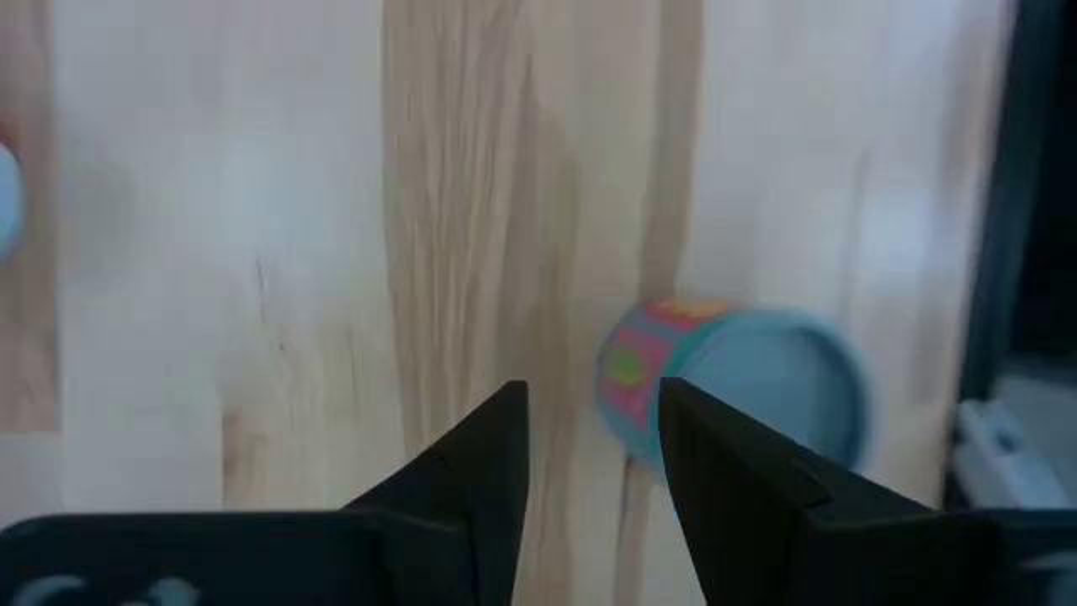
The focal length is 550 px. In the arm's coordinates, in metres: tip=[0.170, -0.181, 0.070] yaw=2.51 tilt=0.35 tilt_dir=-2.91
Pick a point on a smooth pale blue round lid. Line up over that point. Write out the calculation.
Smooth pale blue round lid: at (776, 364)
Where the gripper would land: (517, 342)
Error right in the picture: about 0.065 m
Error up in the picture: about -0.001 m
Picture right, in the arm's axes = (cos(yaw), sin(yaw)) = (cos(2.51), sin(2.51)) = (-0.807, 0.590)
Picture up, in the arm's axes = (-sin(yaw), cos(yaw)) = (-0.590, -0.807)
Move = error right * picture right + error up * picture up = 0.065 * (-0.807, 0.590) + (-0.001) * (-0.590, -0.807) = (-0.052, 0.039) m
New position = tip + move = (0.170, -0.181) + (-0.052, 0.039) = (0.118, -0.142) m
Length of the move = sqrt((-0.052)^2 + 0.039^2) = 0.065 m
Already lined up (within 0.02 m)? 0.065 >= 0.02, so no
